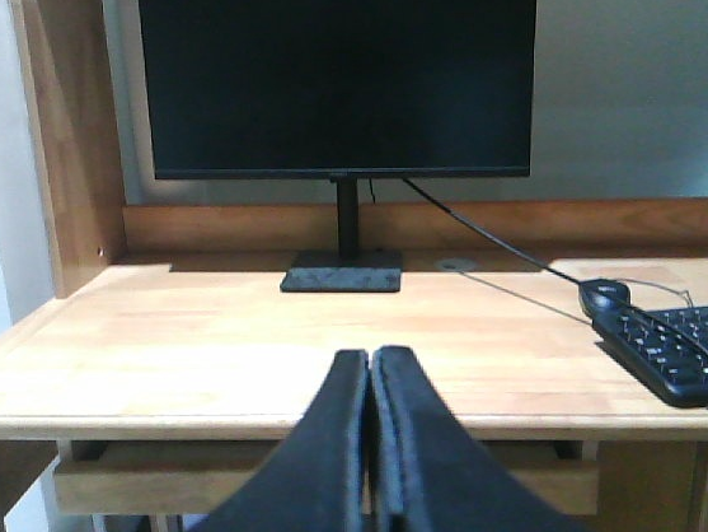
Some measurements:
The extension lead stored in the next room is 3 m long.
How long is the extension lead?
3 m long
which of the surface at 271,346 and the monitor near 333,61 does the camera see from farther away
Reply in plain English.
I think the monitor near 333,61.
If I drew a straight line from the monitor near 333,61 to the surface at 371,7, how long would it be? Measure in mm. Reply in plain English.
Approximately 87 millimeters.
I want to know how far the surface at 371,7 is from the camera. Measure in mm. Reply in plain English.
I'd estimate 826 millimeters.
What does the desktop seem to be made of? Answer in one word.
Wood
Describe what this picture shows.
A robot gripper points toward a wooden desk that holds a switched-off monitor on a stand, with a black keyboard, a mouse and a cable on the right.
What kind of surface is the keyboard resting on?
It is resting on a light-coloured desk with a drawer or tray underneath.
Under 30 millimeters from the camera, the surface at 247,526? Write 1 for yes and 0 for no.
0
